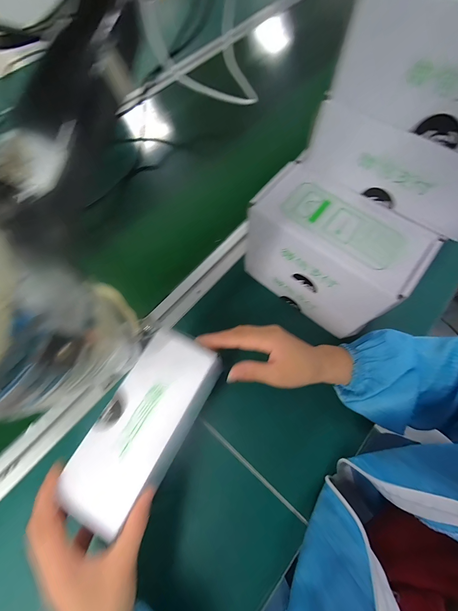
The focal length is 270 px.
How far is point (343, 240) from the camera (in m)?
0.29
